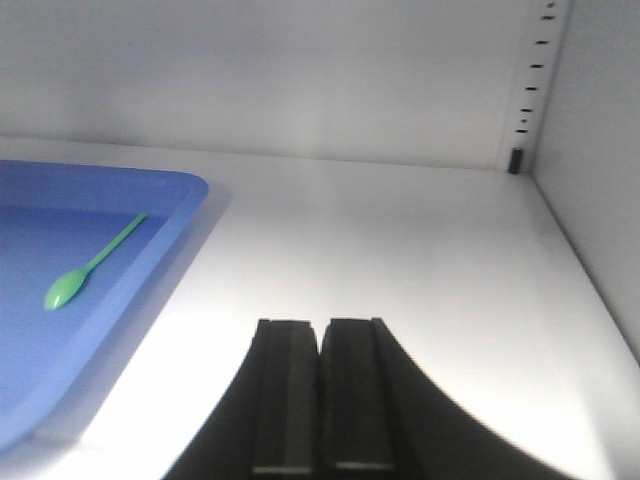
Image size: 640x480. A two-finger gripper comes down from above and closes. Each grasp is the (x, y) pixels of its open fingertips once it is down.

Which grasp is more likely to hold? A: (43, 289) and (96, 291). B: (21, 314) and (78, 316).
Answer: A

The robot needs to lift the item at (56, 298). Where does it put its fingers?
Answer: [[33, 280], [117, 290]]

